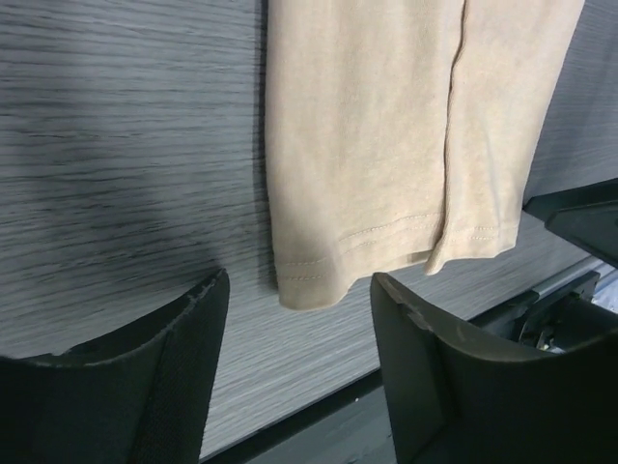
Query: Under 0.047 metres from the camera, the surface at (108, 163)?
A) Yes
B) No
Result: B
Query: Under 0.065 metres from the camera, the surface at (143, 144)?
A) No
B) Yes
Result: A
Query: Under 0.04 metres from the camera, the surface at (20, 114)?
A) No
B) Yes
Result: A
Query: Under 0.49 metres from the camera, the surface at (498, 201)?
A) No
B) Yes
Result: B
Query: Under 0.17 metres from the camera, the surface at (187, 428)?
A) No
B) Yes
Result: B
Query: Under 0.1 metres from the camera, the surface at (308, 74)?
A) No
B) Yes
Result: A
